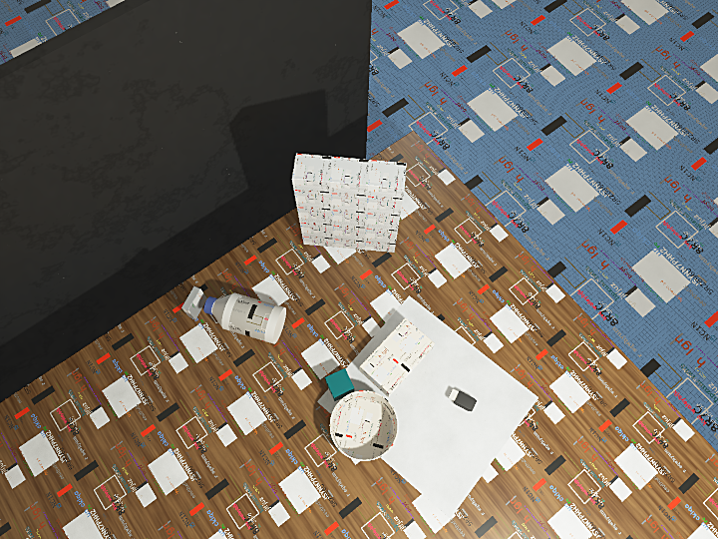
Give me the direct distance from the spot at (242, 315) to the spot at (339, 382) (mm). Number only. 197
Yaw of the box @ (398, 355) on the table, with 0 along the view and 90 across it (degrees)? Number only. 41
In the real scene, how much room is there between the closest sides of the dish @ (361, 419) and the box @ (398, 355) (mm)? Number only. 12
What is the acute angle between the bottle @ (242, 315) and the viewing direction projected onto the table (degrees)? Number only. 75
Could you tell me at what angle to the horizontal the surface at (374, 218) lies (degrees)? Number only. 90
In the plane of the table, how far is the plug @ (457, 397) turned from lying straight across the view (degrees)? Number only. 28
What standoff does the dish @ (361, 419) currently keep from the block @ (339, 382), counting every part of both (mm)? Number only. 7
